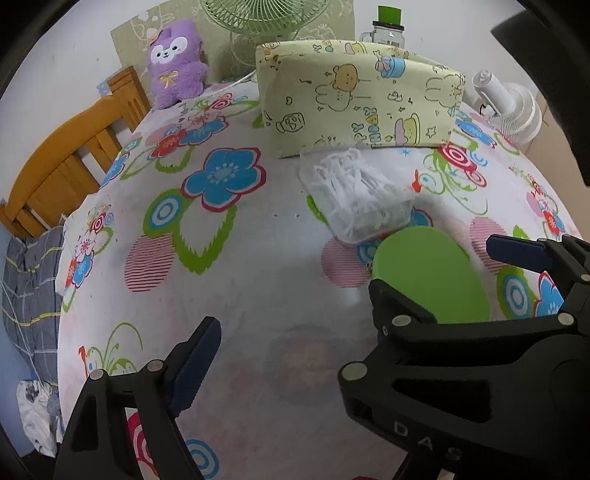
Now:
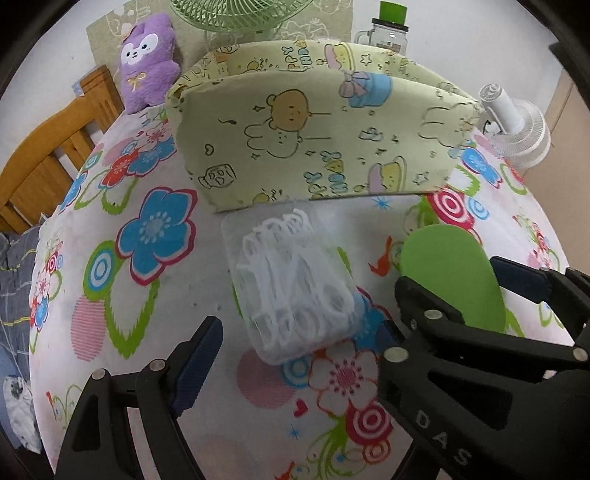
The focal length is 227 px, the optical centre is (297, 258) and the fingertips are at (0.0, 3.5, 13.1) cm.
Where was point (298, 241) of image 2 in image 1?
[358, 164]
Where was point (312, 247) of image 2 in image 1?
[369, 167]
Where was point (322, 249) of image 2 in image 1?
[376, 169]
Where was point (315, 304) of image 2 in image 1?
[379, 199]
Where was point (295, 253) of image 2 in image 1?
[357, 171]
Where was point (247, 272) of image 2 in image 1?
[321, 186]
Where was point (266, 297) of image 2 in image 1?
[341, 199]
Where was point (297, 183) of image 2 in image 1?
[346, 132]
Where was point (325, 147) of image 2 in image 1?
[366, 104]
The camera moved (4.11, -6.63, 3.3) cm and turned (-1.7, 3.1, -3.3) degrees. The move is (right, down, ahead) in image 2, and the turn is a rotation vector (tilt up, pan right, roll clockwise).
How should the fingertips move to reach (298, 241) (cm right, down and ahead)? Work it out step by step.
Same point in image 1: (358, 164)
Lens distortion: too large to triangulate
Depth by eye ≈ 12.9 cm
Right of the camera = (x - centre x) * depth / focal length = (298 - 297) * 12.9 / 227 = 0.1 cm
Down from the camera = (y - centre y) * depth / focal length = (241 - 258) * 12.9 / 227 = -1.0 cm
From the fingertips = (right, down, depth) - fingertips = (0.1, -1.0, 12.9) - (0.0, 3.5, 13.1) = (0.1, -4.5, -0.2) cm
If I closed now, would that point be between the fingertips? no
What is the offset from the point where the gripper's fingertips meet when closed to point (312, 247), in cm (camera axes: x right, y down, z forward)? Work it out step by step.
Same point in image 1: (369, 167)
Lens distortion: too large to triangulate
Depth by eye ≈ 12.6 cm
Right of the camera = (x - centre x) * depth / focal length = (312 - 297) * 12.6 / 227 = 0.8 cm
Down from the camera = (y - centre y) * depth / focal length = (247 - 258) * 12.6 / 227 = -0.6 cm
From the fingertips = (right, down, depth) - fingertips = (0.8, -0.6, 12.6) - (0.0, 3.5, 13.1) = (0.8, -4.1, -0.5) cm
If I closed now, would that point be between the fingertips? no
